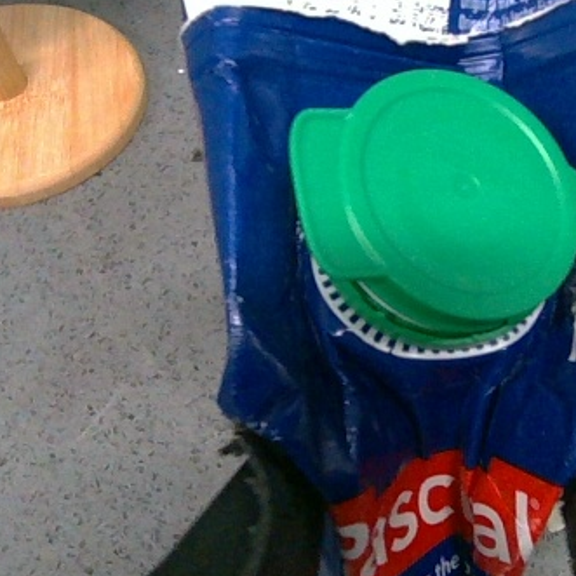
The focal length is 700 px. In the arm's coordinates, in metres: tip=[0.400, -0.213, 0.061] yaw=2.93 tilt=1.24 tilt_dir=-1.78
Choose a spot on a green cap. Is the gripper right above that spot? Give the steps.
Green cap: at (437, 195)
Spot straight below the gripper: (440, 412)
Error right in the image ≈ -0.005 m
Error up in the image ≈ 0.002 m
Image right, in the arm's axes = (cos(yaw), sin(yaw)) = (cos(2.93), sin(2.93)) = (-0.978, 0.210)
Image up, in the arm's axes = (-sin(yaw), cos(yaw)) = (-0.210, -0.978)
Move = error right × image right + error up × image up = -0.005 × (-0.978, 0.210) + 0.002 × (-0.210, -0.978) = (0.004, -0.003) m
Target = tip + move = (0.400, -0.213) + (0.004, -0.003) = (0.404, -0.216) m
Distance to move = √(0.004² + (-0.003)²) = 0.005 m
Lined up (within 0.02 m)? 0.005 < 0.02, so yes
